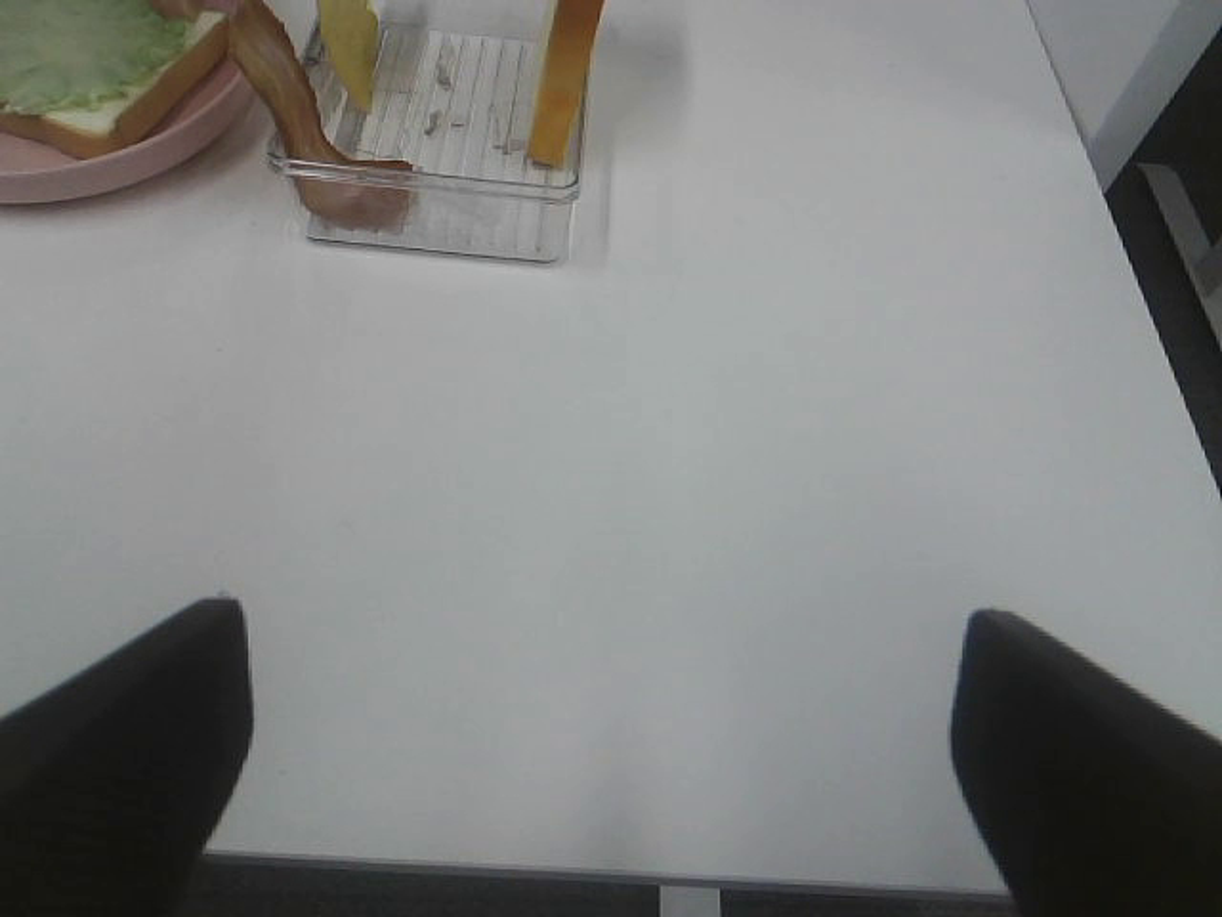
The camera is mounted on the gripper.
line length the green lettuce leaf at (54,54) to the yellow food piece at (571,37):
25 centimetres
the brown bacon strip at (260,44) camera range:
39 centimetres
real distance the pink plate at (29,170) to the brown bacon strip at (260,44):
12 centimetres
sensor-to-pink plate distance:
41 centimetres
